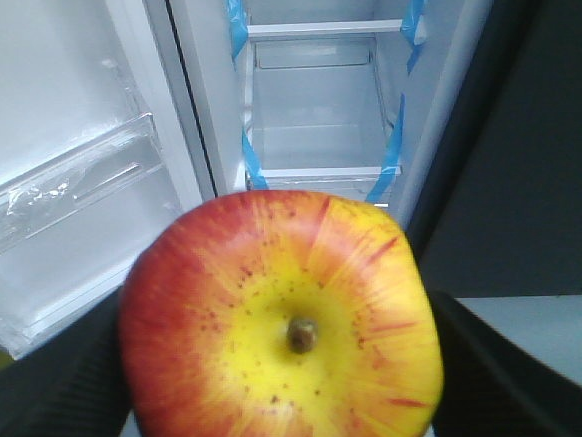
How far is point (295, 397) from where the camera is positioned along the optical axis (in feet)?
0.299

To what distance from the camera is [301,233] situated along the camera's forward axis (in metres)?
0.098

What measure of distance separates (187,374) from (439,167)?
29.93 inches

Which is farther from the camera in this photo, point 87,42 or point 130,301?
point 87,42

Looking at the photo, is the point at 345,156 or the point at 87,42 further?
the point at 345,156

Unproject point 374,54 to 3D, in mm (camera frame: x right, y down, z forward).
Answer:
(190, -374, 1110)

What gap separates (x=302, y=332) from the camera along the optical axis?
95 mm

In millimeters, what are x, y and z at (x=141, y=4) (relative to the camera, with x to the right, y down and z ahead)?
(-137, -197, 445)

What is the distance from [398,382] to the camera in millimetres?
93

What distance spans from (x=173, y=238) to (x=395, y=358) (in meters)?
0.049

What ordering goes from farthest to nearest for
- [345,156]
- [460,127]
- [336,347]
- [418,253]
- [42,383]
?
[345,156], [418,253], [460,127], [336,347], [42,383]

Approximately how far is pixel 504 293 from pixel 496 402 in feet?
3.890

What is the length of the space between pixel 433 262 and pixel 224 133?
526 mm

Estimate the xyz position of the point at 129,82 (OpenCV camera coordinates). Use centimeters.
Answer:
(-16.4, -13.8, 49.2)

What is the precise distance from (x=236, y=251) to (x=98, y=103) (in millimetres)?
488

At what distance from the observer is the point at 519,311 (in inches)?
46.30

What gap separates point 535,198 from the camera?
80.2 centimetres

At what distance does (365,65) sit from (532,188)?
518mm

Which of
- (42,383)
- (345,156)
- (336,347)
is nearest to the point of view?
(42,383)

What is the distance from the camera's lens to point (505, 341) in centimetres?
9.3

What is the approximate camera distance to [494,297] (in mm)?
1186

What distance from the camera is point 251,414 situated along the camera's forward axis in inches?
3.49
